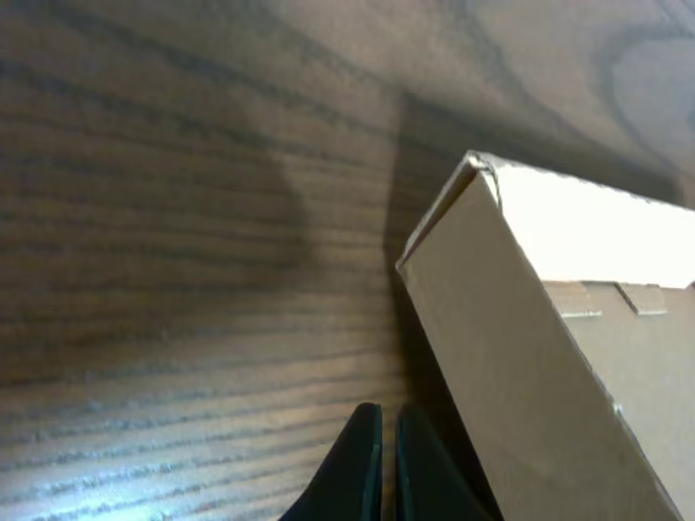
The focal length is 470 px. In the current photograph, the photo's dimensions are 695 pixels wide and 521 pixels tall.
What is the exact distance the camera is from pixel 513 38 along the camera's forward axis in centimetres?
16.5

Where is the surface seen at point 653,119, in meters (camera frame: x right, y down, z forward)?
(0.155, -0.071, 0.224)

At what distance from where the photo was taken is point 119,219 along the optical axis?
104mm

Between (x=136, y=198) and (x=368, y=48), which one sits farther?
(x=368, y=48)

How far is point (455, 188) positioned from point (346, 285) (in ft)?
0.14

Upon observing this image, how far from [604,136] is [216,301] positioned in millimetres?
181

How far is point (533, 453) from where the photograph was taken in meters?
0.10

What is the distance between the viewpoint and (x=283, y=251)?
0.12m

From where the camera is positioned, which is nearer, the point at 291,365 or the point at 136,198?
the point at 136,198

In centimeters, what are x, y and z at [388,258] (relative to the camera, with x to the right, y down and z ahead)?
(1.3, -0.1, 14.2)

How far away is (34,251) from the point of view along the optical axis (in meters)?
0.10

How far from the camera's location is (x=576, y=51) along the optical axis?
0.610 feet

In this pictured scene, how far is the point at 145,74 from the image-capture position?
0.10 metres

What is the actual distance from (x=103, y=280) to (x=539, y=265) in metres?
0.12

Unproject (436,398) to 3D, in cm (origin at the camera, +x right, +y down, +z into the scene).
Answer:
(3.0, 4.7, 15.6)

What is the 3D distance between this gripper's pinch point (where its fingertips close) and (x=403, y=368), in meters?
0.05

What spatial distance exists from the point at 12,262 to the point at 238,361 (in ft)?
0.17

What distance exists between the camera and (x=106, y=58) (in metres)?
0.10

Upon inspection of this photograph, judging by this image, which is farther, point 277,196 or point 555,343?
point 277,196

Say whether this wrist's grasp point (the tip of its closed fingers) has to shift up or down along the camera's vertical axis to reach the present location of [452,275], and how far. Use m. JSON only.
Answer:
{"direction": "up", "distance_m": 0.030}

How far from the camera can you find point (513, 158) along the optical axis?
0.17 m

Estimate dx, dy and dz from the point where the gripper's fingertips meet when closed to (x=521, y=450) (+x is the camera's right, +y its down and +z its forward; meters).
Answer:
(0.032, 0.009, 0.007)

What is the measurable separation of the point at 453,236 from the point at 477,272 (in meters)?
0.01

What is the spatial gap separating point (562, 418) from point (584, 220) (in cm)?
7.3

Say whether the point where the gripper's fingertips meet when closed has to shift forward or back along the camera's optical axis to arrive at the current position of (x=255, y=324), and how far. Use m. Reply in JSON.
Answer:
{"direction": "forward", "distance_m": 0.026}
